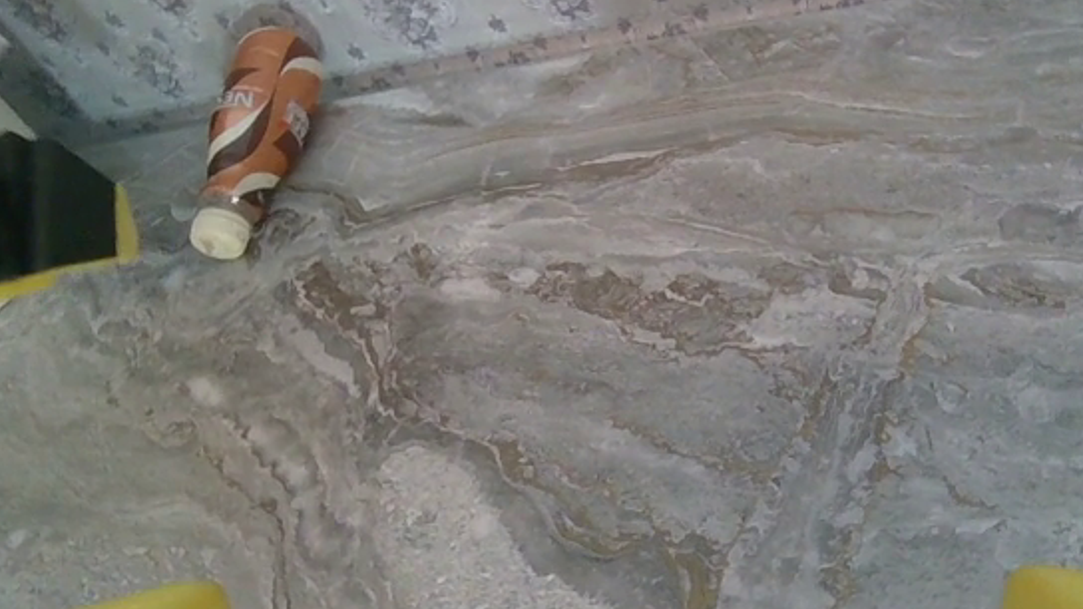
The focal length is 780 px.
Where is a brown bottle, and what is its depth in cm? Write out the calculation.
Pixel: (271, 94)
Opposite edges: (210, 130), (297, 159)
Size in pixels = √((297 - 210)² + (159 - 130)²) = 92 px
Physical size ≈ 5.6 cm
Distance from the camera = focal length × physical size / size in pixels = 780 × 5.6 / 92 = 47.5 cm
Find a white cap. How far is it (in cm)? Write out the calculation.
Pixel: (217, 233)
Opposite edges: (191, 227), (247, 239)
Size in pixels = √((247 - 191)² + (239 - 227)²) = 57 px
Physical size ≈ 3.4 cm
Distance from the camera = focal length × physical size / size in pixels = 780 × 3.4 / 57 = 46.5 cm
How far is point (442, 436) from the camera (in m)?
0.357
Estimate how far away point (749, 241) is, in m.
0.377
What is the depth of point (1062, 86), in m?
0.380
